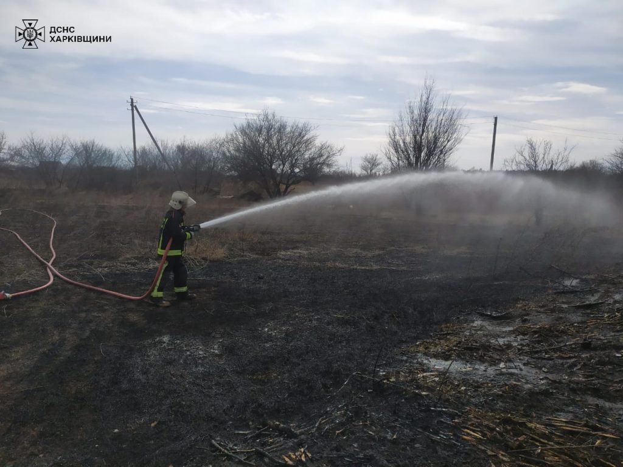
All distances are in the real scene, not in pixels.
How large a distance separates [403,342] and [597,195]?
72.8 ft

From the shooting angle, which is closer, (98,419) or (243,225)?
(98,419)

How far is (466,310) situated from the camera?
675 centimetres

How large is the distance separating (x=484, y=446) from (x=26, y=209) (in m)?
16.4

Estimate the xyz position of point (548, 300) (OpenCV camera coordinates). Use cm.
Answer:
(382, 108, 699)

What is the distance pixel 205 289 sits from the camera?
7.84m

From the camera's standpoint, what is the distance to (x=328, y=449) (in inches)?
121

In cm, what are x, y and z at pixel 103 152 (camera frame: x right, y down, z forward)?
(-1422, -552, 2966)

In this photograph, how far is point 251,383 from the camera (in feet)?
13.9

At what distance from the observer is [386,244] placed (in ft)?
45.3

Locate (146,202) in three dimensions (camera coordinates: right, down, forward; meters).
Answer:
(-7.93, -1.48, 20.88)

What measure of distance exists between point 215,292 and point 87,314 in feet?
6.88

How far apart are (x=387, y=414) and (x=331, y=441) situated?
590mm

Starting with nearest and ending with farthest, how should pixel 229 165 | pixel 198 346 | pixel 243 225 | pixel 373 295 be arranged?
1. pixel 198 346
2. pixel 373 295
3. pixel 243 225
4. pixel 229 165

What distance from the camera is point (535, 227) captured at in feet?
62.5

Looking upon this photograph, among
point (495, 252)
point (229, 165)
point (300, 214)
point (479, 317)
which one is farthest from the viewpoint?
point (229, 165)

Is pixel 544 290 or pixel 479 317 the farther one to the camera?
pixel 544 290

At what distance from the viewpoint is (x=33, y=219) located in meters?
13.6

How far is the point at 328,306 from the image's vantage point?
6.87 m

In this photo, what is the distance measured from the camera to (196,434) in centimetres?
335

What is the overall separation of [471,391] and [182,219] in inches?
192

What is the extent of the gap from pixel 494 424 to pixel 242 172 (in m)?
24.9

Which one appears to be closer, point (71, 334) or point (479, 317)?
point (71, 334)
